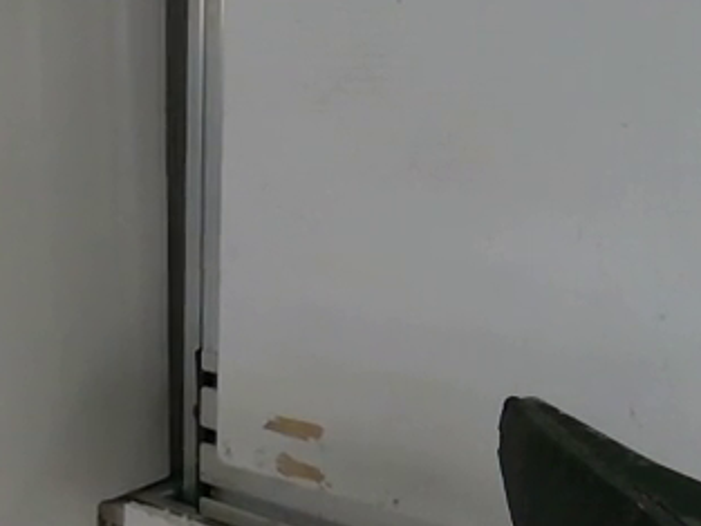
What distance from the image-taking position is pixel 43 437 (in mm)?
428

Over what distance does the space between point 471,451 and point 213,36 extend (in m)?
0.22

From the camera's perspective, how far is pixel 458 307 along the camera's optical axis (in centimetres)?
34.0

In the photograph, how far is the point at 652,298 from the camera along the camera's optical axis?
30.2 cm

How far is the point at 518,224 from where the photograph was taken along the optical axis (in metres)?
0.33

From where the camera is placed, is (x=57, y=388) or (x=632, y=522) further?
(x=57, y=388)

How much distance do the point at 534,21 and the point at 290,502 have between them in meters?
0.23

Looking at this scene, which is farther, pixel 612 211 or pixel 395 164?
pixel 395 164

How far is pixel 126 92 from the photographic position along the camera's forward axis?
45.7 centimetres

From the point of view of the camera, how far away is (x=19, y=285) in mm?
408

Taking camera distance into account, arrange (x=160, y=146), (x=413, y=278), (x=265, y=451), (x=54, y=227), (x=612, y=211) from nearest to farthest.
(x=612, y=211) → (x=413, y=278) → (x=265, y=451) → (x=54, y=227) → (x=160, y=146)

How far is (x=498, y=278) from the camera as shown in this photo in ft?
1.08

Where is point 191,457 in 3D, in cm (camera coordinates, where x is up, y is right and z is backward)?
(-10.2, -8.3, -44.8)

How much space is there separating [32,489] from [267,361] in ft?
0.48

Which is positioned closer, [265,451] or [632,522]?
[632,522]

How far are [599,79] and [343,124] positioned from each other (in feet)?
0.34

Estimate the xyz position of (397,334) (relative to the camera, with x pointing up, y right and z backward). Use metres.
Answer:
(-0.029, 0.018, -0.355)

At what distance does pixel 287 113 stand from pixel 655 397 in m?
0.18

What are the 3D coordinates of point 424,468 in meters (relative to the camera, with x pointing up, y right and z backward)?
(-0.083, 0.029, -0.353)

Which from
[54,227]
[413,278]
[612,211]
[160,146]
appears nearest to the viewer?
[612,211]

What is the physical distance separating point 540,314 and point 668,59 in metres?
0.09

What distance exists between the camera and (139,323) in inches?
18.79

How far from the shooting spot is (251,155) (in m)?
0.39
